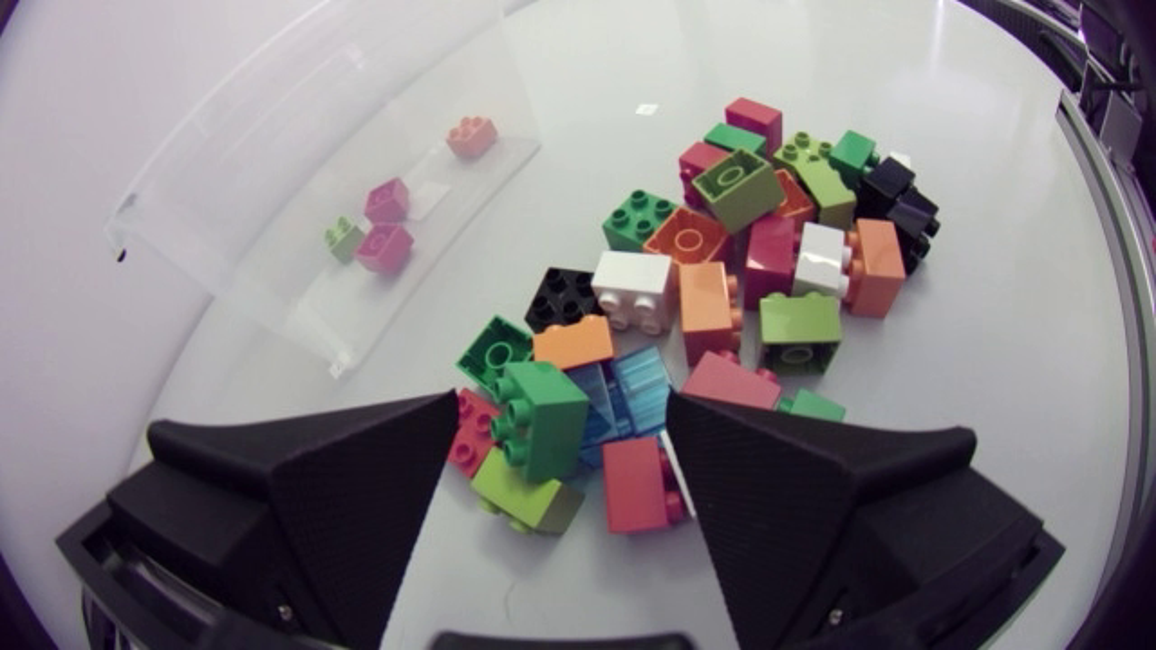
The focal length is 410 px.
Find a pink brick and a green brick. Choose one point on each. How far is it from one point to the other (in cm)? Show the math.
Pink brick: at (383, 251), depth: about 22.8 cm
Green brick: at (539, 425), depth: about 12.2 cm
Gap in the image plane: about 11.9 cm
Depth gap = 22.8 - 12.2 = 10.6 cm
Straight-line distance = sqrt(gap in the image plane^2 + depth gap^2) = sqrt(11.9^2 + 10.6^2) = 15.9 cm
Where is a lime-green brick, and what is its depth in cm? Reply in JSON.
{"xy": [741, 188], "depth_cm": 15.4}
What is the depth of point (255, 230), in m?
0.16
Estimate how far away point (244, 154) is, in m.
0.14
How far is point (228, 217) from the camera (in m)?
0.14
